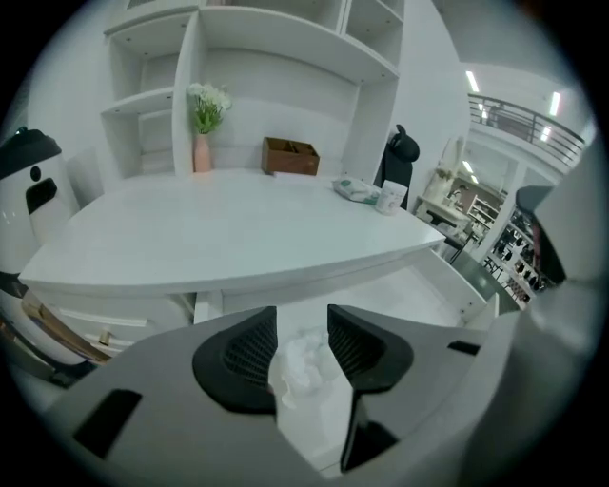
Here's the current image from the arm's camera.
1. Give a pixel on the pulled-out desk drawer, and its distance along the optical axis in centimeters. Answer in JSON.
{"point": [419, 290], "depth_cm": 30.5}
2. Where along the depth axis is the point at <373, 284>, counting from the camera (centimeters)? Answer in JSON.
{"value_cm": 30.3}
